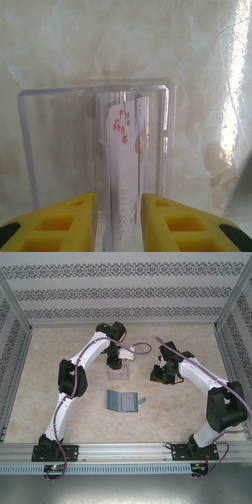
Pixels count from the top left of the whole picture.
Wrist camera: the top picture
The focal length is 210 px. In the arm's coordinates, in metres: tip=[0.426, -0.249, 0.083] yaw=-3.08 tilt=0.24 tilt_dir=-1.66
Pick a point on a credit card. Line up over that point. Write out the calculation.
Credit card: at (130, 152)
Going straight down, the gripper lands at: (116, 154)
Gap right in the image ≈ 0.006 m
Gap up in the image ≈ 0.015 m
Image right, in the arm's axes = (cos(yaw), sin(yaw)) = (cos(-3.08), sin(-3.08)) = (-0.998, -0.062)
Image up, in the arm's axes = (-sin(yaw), cos(yaw)) = (0.062, -0.998)
Move = gap right × image right + gap up × image up = 0.006 × (-0.998, -0.062) + 0.015 × (0.062, -0.998) = (-0.005, -0.015) m
Target = tip + move = (0.426, -0.249) + (-0.005, -0.015) = (0.421, -0.264) m
Distance to move = √((-0.005)² + (-0.015)²) = 0.016 m
Lined up before the move (within 0.02 m)? 0.016 < 0.02, so yes
